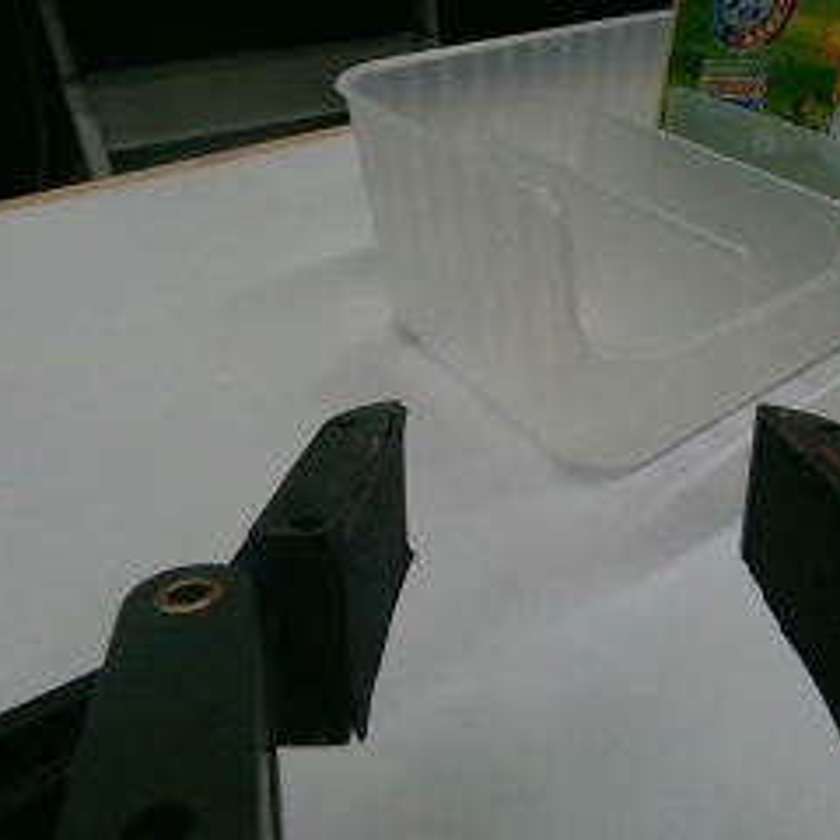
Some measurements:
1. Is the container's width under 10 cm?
no
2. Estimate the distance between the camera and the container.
about 25.8 cm
